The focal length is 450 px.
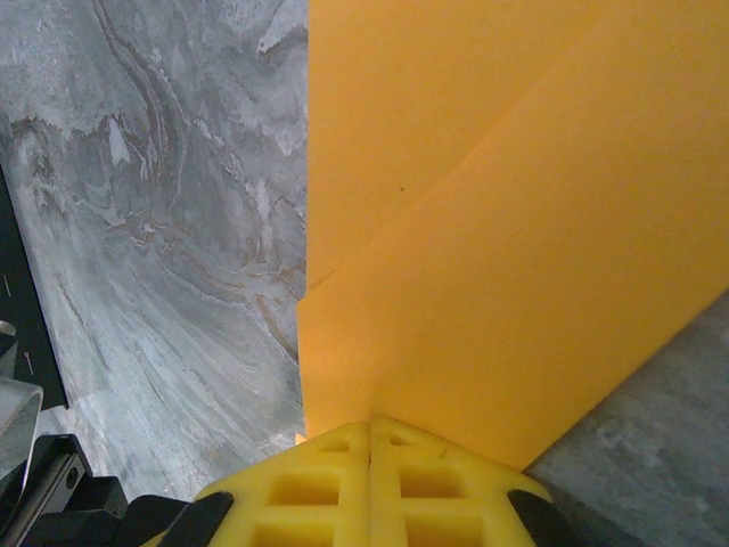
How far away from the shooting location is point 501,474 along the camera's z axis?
6.7 centimetres

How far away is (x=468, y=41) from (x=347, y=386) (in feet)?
0.226

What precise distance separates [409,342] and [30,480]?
123 mm

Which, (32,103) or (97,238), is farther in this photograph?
(32,103)

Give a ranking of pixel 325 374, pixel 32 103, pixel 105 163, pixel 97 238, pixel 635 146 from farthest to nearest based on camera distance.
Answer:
pixel 32 103
pixel 97 238
pixel 105 163
pixel 325 374
pixel 635 146

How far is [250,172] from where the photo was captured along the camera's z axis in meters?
0.109

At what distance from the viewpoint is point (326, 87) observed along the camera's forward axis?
8.3 cm

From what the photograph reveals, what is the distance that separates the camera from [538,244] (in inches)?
2.39

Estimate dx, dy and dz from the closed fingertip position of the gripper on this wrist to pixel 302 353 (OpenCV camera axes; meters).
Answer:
(-0.016, -0.016, 0.014)

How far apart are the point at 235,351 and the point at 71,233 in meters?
0.200

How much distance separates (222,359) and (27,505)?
0.064 m

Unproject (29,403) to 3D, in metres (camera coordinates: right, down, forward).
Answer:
(-0.062, 0.024, 0.081)

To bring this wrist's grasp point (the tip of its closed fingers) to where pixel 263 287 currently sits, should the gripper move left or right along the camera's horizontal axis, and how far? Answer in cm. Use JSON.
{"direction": "left", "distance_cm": 2.8}

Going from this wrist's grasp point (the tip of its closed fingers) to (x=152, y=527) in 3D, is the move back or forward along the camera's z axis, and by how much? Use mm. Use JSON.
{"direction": "forward", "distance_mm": 25}

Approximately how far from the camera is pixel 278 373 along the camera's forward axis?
0.121 metres

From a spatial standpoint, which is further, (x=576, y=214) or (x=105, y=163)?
(x=105, y=163)

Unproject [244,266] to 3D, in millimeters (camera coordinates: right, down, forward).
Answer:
(-33, -2, 122)

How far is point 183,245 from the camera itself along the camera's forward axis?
0.149 m

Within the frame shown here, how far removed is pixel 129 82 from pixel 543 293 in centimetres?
15.6

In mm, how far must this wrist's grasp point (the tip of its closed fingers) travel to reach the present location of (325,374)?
18

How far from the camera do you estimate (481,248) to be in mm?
67

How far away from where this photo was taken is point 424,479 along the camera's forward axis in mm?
72

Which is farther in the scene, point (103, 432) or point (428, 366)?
point (103, 432)

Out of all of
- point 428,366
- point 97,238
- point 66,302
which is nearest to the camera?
point 428,366

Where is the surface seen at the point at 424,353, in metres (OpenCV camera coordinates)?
(0.010, 0.014, 0.079)

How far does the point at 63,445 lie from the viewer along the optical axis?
5.51 inches
